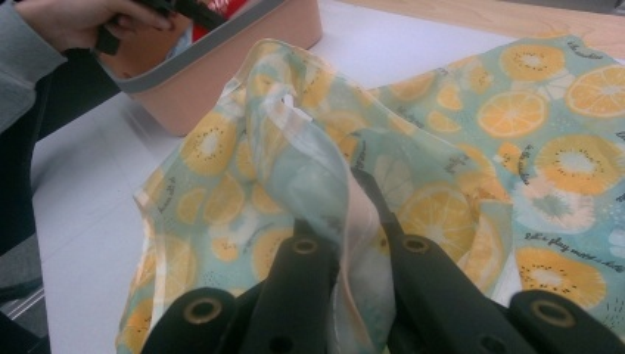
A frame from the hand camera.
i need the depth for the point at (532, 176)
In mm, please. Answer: 221 millimeters.
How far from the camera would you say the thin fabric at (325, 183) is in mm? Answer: 89 millimeters.
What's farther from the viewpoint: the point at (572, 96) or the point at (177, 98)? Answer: The point at (177, 98).
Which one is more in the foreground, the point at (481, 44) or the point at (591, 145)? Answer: The point at (591, 145).
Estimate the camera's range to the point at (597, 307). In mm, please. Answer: 159 millimeters.
